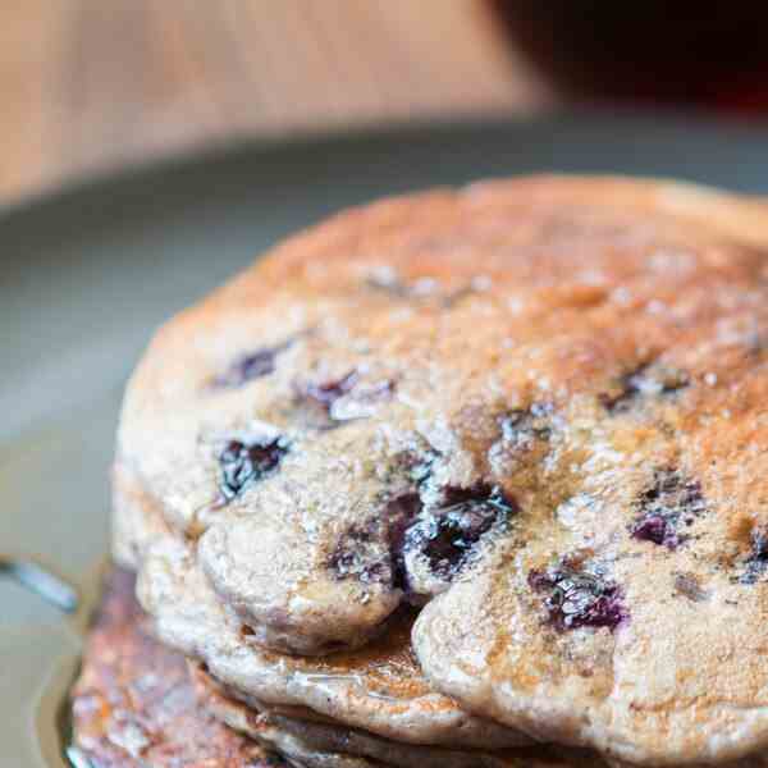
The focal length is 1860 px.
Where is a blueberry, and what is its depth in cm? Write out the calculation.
Location: (458, 526)
Opposite edges: (423, 554), (502, 492)
Span in pixels = √((502 − 423)² + (554 − 492)²) = 100 px
Actual span ≈ 1.2 cm
Depth = focal length × actual span ÷ span in pixels = 1860 × 1.2 ÷ 100 = 22.3 cm
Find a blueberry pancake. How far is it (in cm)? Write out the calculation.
Location: (310, 681)
Opposite edges: (137, 589), (529, 743)
Span in pixels = √((529 − 137)² + (743 − 589)²) = 421 px
Actual span ≈ 5.0 cm
Depth = focal length × actual span ÷ span in pixels = 1860 × 5.0 ÷ 421 = 22.1 cm
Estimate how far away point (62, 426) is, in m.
0.298
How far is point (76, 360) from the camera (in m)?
0.313
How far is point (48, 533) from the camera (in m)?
0.276
